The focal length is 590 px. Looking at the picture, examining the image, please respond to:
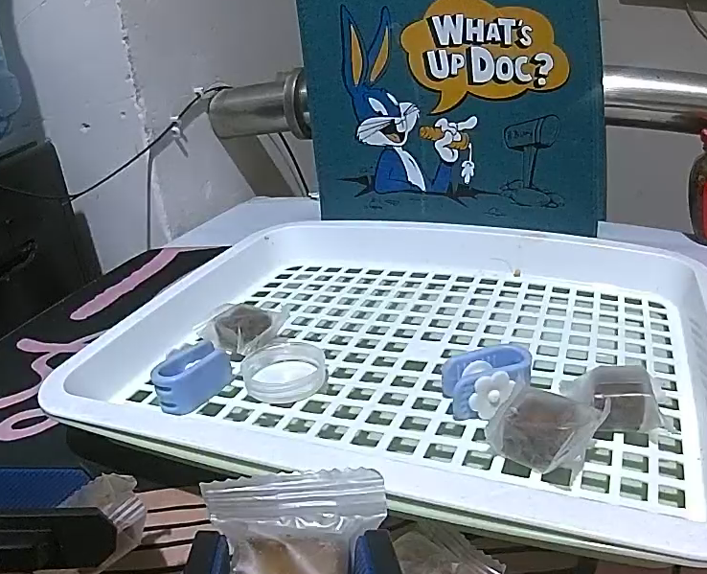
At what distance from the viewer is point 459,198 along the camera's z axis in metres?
0.509

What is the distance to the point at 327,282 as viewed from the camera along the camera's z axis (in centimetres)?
39.7

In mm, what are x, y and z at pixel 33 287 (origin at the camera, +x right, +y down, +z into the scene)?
(-326, -11, 542)

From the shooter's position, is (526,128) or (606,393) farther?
(526,128)

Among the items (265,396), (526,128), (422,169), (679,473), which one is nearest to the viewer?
(679,473)

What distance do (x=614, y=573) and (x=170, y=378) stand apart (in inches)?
8.04

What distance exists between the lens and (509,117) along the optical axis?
18.47 inches

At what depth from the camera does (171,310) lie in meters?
0.336

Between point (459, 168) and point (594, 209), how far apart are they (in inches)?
4.74

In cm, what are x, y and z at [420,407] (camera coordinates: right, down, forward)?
(3.0, 5.2, 25.3)

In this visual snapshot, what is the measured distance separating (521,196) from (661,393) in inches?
10.47

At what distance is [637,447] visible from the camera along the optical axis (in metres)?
0.215

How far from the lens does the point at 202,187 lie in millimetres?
659

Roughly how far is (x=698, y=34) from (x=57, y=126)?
148.1cm

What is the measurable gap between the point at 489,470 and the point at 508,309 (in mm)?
141

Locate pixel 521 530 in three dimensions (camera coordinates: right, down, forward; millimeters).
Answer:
(51, 68, 156)

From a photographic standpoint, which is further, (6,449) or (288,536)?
(6,449)

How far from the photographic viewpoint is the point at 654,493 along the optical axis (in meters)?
0.189

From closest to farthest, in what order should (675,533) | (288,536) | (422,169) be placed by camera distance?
(288,536)
(675,533)
(422,169)

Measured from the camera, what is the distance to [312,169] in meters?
0.864

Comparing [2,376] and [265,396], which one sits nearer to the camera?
[265,396]

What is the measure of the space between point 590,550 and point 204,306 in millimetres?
274

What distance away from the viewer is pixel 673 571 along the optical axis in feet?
0.547
